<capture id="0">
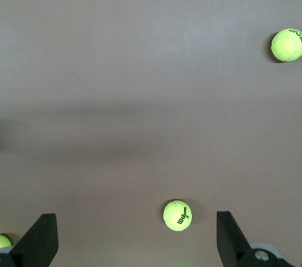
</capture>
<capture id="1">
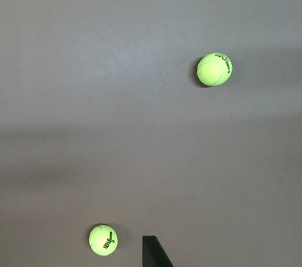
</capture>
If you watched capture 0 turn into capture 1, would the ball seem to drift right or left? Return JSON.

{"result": "left"}

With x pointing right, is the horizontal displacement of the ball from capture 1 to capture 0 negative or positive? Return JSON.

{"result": "positive"}

